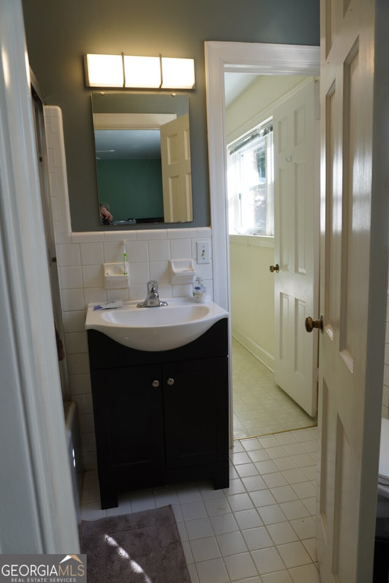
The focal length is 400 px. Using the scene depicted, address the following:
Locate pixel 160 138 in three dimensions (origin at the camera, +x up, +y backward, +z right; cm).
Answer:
(81, -213, -18)

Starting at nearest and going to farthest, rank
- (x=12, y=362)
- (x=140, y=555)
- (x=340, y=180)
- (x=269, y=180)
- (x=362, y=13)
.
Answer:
(x=12, y=362) → (x=362, y=13) → (x=340, y=180) → (x=140, y=555) → (x=269, y=180)

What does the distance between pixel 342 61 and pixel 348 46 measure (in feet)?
0.19

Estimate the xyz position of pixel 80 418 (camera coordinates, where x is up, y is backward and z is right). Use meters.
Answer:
(-0.70, -2.22, -0.63)

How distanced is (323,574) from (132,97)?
2.23 metres

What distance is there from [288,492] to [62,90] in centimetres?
227

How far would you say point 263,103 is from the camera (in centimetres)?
336

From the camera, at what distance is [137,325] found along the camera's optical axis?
1.78 metres

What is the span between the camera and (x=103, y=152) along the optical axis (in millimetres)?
2061

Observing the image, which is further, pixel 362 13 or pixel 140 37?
pixel 140 37

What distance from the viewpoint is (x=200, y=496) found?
1997mm

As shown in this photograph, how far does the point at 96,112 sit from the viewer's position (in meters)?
2.03

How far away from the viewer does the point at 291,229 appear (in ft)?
9.08

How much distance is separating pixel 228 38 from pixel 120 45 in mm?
569

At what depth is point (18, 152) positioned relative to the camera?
0.49 m

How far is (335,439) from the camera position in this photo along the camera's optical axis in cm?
117

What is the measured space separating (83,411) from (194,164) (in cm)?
148

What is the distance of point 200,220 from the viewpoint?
7.32 feet

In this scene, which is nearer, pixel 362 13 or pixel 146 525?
pixel 362 13

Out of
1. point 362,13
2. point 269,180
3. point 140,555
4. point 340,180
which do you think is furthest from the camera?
point 269,180

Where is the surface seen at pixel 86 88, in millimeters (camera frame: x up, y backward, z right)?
(1010, -2006, -537)

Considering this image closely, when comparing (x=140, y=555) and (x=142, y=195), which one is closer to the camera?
(x=140, y=555)

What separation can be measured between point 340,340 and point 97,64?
1753 mm
